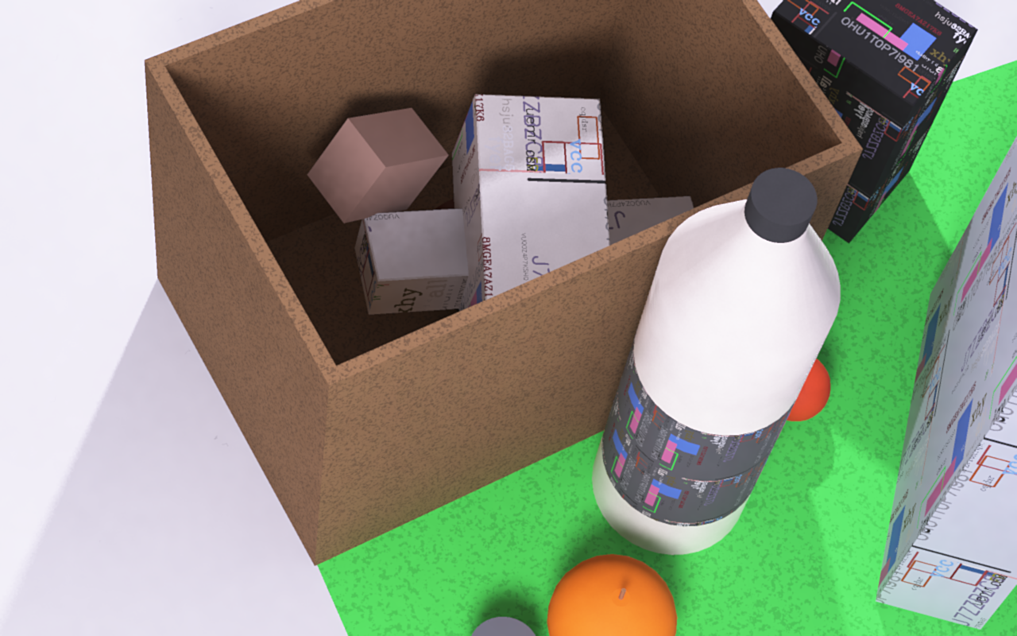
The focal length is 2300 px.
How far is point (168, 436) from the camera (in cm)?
128.2
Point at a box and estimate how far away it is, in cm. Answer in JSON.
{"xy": [528, 188], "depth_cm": 122.0}
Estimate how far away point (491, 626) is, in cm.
121.5
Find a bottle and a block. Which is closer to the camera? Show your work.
Bottle: pixel (716, 366), depth ≈ 108.4 cm
Block: pixel (377, 164), depth ≈ 121.4 cm
Compare the depths: 108.4 < 121.4
Closer: bottle
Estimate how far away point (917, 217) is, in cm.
140.2
